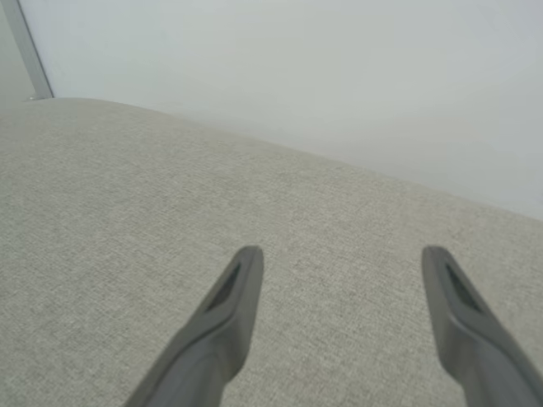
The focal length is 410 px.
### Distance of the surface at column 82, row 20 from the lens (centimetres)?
78.6 cm.

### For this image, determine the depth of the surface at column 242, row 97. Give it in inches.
24.9 in.

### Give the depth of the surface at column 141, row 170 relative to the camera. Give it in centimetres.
36.8 cm.

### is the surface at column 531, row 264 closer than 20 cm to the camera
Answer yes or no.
No.

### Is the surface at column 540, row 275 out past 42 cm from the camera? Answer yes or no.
No.

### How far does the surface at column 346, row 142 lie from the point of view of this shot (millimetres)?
552 mm.

